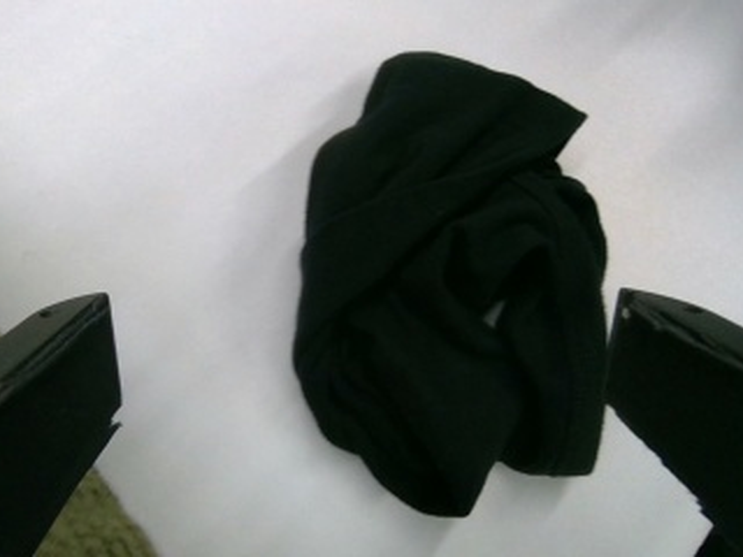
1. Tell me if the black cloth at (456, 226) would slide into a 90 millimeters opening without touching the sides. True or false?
False.
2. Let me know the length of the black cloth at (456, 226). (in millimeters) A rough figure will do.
201 millimeters.
